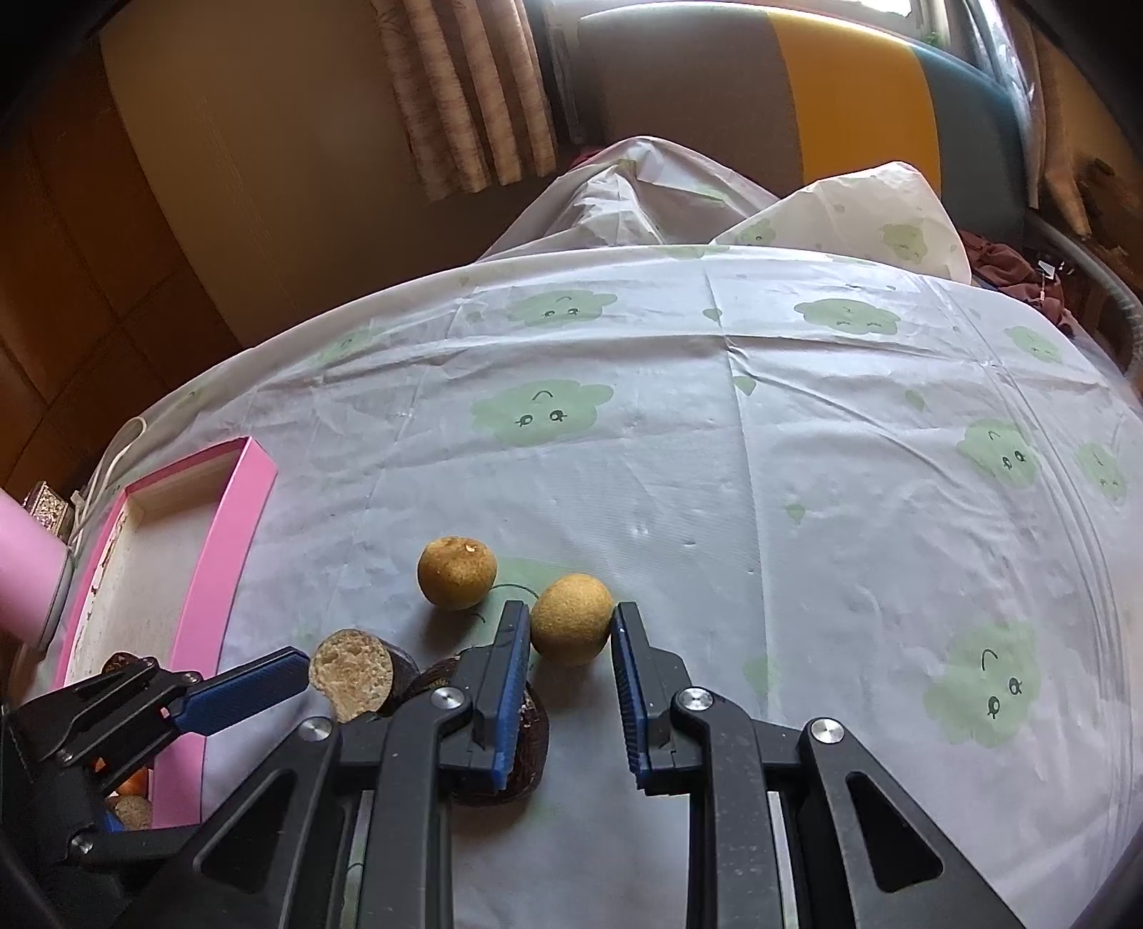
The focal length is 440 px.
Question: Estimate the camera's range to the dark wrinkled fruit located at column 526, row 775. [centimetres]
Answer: 9.8 cm

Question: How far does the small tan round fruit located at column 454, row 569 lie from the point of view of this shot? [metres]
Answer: 0.137 m

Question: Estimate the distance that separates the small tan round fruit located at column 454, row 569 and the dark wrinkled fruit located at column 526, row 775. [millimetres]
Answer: 68 mm

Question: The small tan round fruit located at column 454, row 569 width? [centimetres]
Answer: 2.6 cm

